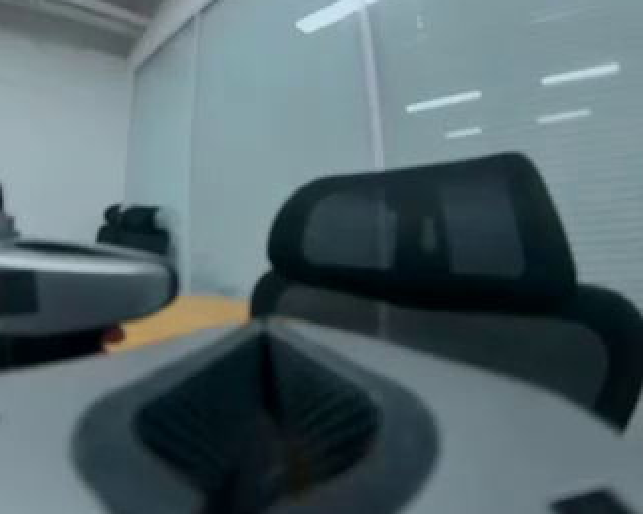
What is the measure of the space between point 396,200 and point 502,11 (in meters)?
0.68

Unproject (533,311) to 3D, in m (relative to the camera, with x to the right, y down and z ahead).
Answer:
(0.191, 0.057, 0.265)

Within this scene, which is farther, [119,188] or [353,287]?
[119,188]

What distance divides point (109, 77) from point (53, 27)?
0.70 meters

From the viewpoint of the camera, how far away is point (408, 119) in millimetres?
792

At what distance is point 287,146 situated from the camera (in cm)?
104.6

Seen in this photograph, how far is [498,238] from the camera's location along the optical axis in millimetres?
290

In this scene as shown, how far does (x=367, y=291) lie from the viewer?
403 millimetres

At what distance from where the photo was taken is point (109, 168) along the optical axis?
6.603 ft

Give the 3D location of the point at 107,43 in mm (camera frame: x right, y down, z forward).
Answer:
(-1865, -1820, 1803)

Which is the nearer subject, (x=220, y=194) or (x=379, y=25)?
(x=379, y=25)

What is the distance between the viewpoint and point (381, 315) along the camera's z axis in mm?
424

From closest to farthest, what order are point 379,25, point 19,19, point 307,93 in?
point 379,25, point 307,93, point 19,19

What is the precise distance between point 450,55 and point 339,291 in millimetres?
711

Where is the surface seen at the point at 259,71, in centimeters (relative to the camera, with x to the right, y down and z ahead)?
(-24.3, -76.5, 108.3)

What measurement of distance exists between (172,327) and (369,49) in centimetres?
107.2

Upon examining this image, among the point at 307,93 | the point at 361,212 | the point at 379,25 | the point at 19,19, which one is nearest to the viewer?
the point at 361,212

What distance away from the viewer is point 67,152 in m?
1.75

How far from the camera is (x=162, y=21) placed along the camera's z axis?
1565 millimetres

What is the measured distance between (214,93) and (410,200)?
51.23 inches

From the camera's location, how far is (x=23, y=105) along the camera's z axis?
141.9cm

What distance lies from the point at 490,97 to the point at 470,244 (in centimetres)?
57.0

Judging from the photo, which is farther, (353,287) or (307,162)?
(307,162)
